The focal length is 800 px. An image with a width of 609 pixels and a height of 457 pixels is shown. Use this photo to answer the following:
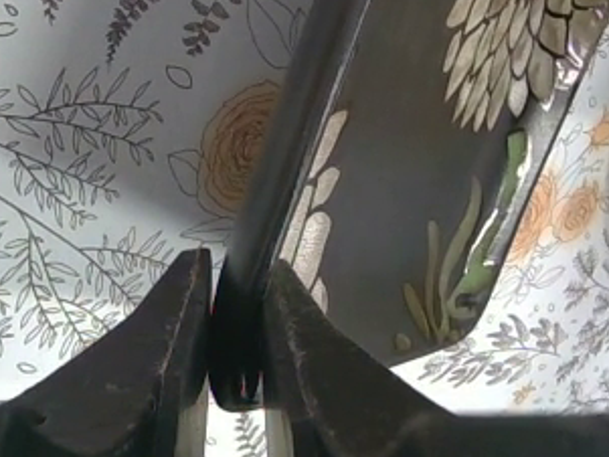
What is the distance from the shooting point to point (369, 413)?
0.08m

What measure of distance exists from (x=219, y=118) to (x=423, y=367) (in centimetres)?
16.3

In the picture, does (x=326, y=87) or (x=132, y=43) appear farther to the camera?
(x=132, y=43)

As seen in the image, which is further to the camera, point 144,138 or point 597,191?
point 597,191

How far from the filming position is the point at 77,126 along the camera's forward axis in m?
0.18

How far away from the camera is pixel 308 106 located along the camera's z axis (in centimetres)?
12.2

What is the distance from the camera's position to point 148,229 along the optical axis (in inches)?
8.16

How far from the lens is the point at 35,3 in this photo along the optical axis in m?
0.16

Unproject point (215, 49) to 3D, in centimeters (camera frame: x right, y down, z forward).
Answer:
(-2.2, -4.5, 19.6)

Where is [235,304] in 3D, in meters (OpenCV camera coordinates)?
(-0.011, 0.012, 0.129)

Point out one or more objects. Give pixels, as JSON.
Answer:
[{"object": "black plate", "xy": [429, 142]}]

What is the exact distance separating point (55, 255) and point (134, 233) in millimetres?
22

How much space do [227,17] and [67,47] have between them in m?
0.04

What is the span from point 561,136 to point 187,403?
257 millimetres

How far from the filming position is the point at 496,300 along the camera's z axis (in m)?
0.34

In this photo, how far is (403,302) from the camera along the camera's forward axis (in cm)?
24.0

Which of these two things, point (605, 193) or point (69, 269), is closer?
point (69, 269)

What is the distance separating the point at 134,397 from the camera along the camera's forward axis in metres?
0.08
